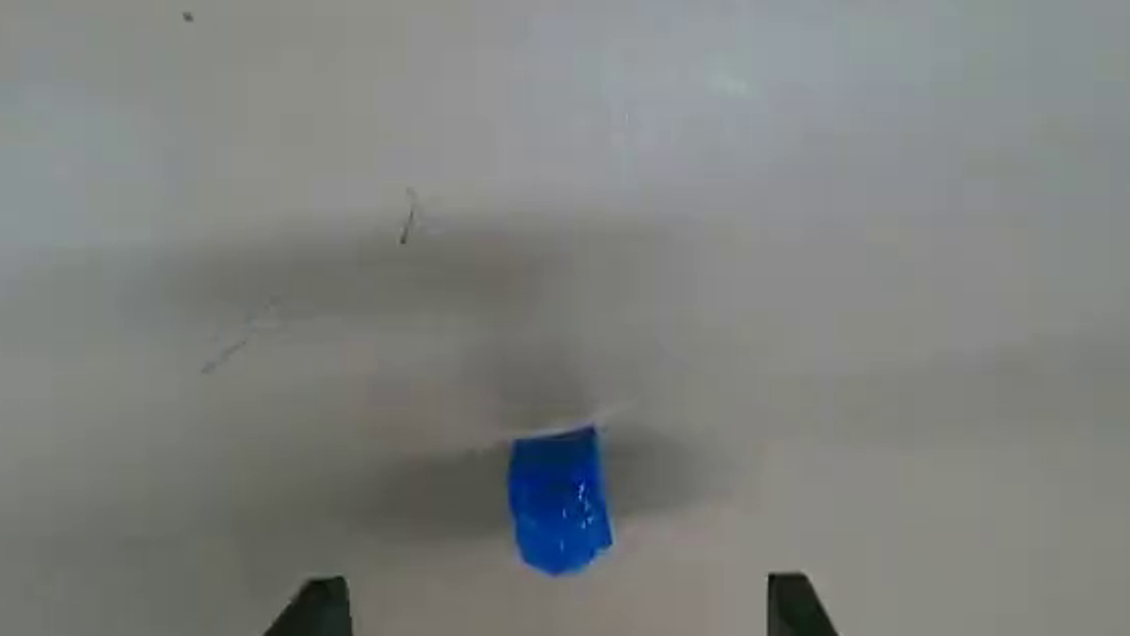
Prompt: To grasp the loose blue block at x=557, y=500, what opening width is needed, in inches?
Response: I'd say 1.2 inches.

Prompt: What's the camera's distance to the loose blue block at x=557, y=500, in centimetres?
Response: Looks like 24.7 centimetres.

